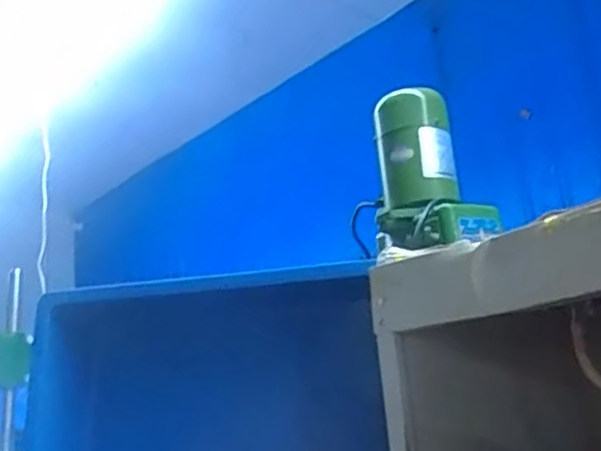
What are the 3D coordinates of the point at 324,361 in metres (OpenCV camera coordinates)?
(0.032, 0.178, 0.854)

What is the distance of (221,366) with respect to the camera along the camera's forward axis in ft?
3.018

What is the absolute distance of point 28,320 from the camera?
1594mm

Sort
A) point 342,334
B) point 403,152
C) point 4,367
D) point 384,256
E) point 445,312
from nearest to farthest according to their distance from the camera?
point 445,312, point 384,256, point 342,334, point 403,152, point 4,367

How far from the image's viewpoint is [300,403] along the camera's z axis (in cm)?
87.8

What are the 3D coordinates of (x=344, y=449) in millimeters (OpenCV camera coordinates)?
(58, 294, 855)

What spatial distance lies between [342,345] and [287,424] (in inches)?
5.67

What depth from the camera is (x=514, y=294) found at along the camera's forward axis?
479 millimetres

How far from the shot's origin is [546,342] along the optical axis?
0.619m

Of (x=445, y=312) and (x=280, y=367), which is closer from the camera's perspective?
(x=445, y=312)

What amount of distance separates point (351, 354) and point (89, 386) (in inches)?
16.13

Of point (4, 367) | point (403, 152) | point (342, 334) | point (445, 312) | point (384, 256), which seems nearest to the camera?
point (445, 312)

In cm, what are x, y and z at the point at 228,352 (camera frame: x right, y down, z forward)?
(-10.1, 17.8, 91.5)

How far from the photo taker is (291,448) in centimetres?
88.1

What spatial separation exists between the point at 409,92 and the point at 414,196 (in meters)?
0.176

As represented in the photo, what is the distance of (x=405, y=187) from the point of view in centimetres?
93.3

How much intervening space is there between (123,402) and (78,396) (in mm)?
72

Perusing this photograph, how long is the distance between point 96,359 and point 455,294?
2.124 feet

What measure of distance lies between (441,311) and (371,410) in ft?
1.148

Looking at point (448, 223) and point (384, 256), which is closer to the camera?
point (384, 256)

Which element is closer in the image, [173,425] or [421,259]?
[421,259]

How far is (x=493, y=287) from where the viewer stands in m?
0.493

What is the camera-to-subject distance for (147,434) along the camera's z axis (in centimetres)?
93.9
